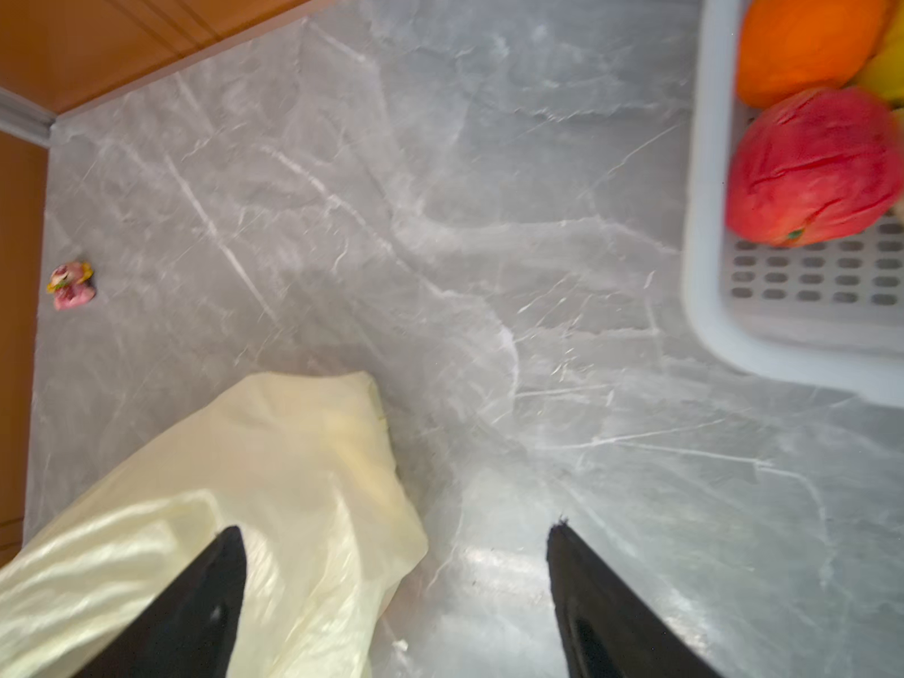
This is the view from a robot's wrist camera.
From the fruit at pixel (x=821, y=163), which vertical direction in the image leads to the white basket at pixel (x=832, y=314)? Say up or down. Answer in JSON.
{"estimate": "down"}
In the frame, is the fruit at pixel (x=821, y=163) right or left of the jaws? Answer in JSON.
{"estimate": "right"}
Should the gripper move right or left so that it ends up farther from the white basket at pixel (x=832, y=314)? Answer in JSON.
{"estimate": "left"}
Does pushing the gripper 5 centimetres ahead make its fingertips overshoot the fruit at pixel (x=821, y=163)? Answer in JSON.
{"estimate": false}
